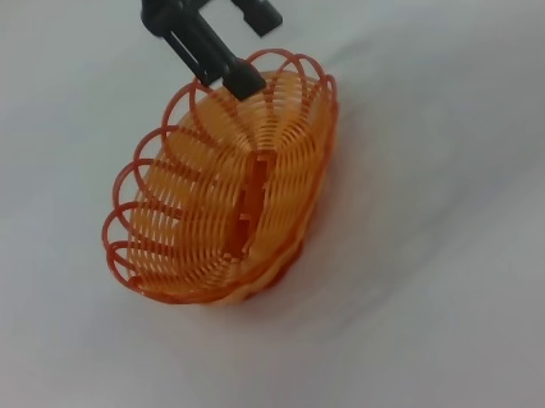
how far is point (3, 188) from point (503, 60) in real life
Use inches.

14.7 in

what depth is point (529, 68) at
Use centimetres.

44.6 cm

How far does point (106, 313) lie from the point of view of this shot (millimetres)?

470 mm

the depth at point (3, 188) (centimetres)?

58.8 cm

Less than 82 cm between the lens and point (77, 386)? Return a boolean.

true

